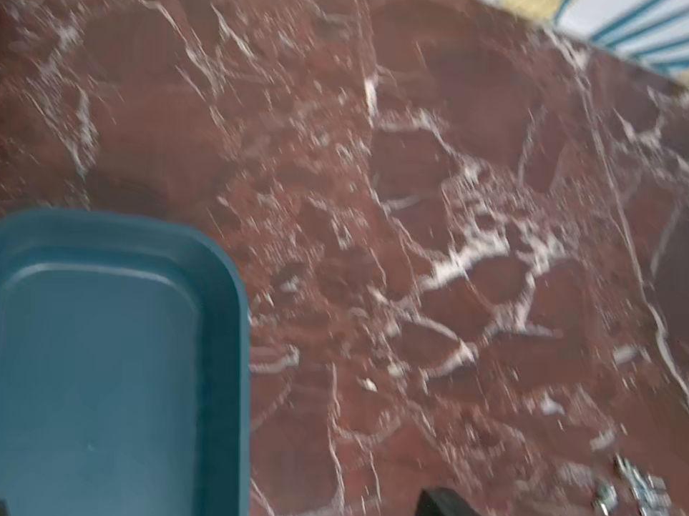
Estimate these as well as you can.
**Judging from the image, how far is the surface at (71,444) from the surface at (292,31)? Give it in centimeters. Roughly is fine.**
approximately 37 cm

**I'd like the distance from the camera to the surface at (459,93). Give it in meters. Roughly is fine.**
approximately 0.53 m

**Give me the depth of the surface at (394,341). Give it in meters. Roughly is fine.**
approximately 0.42 m

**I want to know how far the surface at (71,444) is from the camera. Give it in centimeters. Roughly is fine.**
approximately 27 cm

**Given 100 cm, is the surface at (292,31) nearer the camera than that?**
yes

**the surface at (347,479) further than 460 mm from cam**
no

